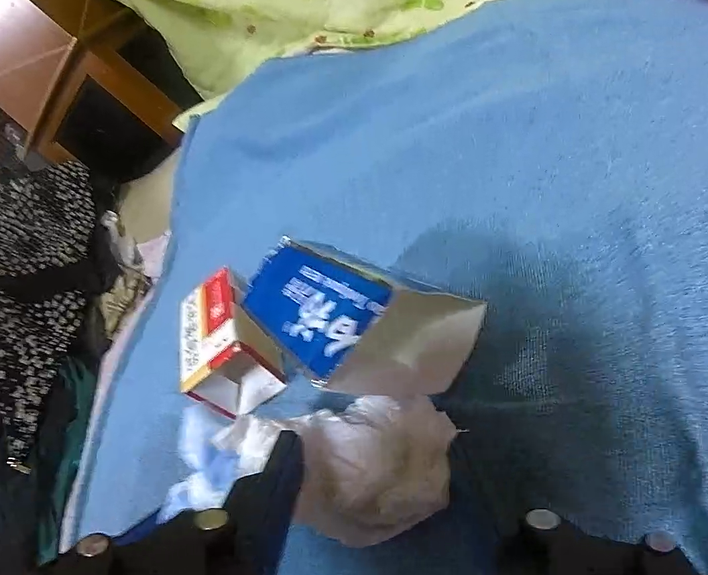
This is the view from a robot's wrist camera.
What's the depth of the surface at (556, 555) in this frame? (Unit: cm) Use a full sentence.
The distance from the camera to the surface at (556, 555) is 5.9 centimetres.
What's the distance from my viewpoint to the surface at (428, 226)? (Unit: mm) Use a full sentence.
From the viewpoint of this photo, the surface at (428, 226) is 217 millimetres away.
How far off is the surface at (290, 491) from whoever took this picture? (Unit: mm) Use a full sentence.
From the viewpoint of this photo, the surface at (290, 491) is 92 millimetres away.
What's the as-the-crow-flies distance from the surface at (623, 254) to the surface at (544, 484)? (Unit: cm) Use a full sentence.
The Euclidean distance from the surface at (623, 254) to the surface at (544, 484) measures 8.8 centimetres.
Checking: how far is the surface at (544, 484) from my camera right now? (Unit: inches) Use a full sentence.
Measured from the camera, the surface at (544, 484) is 4.2 inches away.
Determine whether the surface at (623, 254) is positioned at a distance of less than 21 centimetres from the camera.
Yes.
